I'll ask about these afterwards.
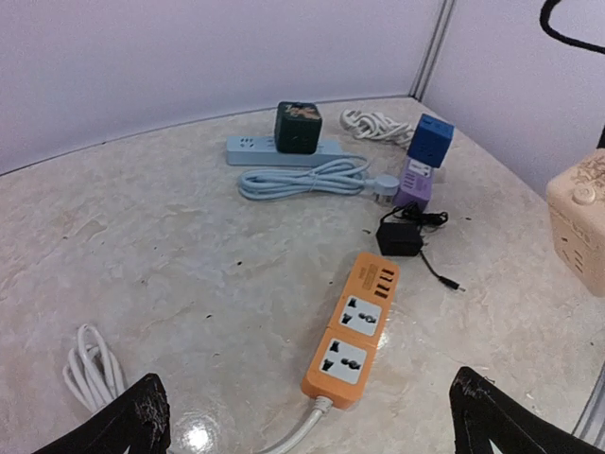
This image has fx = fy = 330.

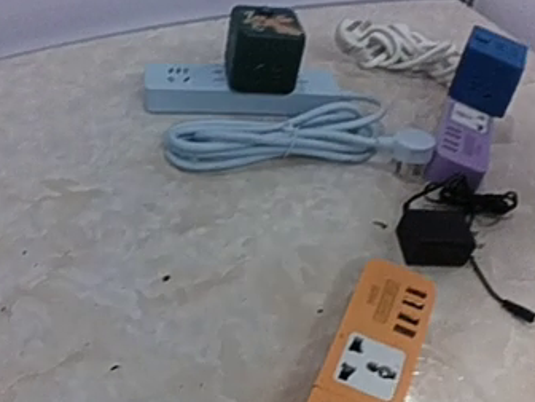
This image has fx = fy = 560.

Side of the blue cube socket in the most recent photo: right.
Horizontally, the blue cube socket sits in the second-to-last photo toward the right.
